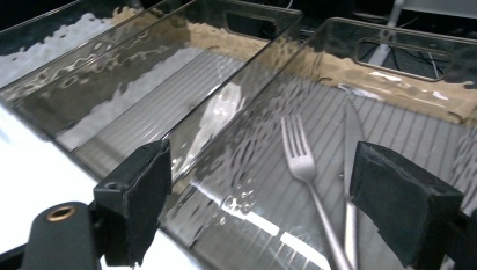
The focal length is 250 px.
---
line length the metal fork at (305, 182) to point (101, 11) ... 43.9 centimeters
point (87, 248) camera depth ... 4.9 centimeters
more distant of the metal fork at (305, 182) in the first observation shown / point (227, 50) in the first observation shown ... point (227, 50) in the first observation shown
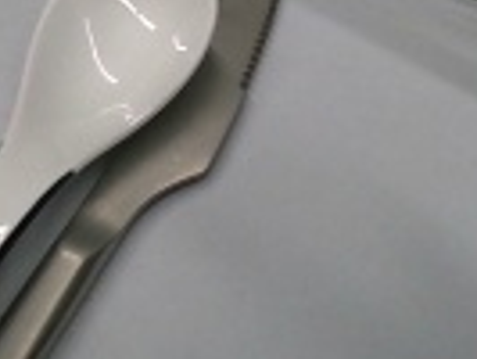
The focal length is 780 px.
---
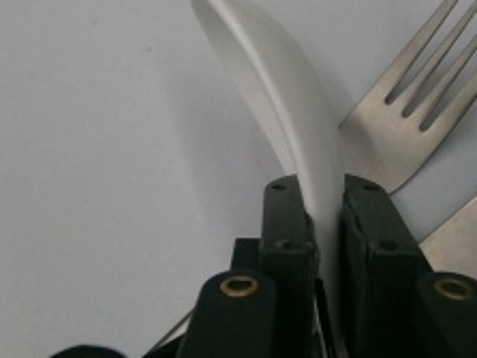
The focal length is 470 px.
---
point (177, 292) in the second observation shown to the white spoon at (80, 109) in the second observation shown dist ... 4.6 centimeters
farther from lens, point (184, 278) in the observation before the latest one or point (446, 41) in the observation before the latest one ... point (446, 41) in the observation before the latest one
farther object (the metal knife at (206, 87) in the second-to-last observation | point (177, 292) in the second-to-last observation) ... the metal knife at (206, 87) in the second-to-last observation
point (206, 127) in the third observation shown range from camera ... 12.9 centimeters
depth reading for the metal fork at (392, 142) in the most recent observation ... 11.8 centimeters
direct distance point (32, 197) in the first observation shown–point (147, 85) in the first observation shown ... 17.4 centimeters
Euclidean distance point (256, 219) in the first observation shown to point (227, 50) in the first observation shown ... 25.9 centimeters
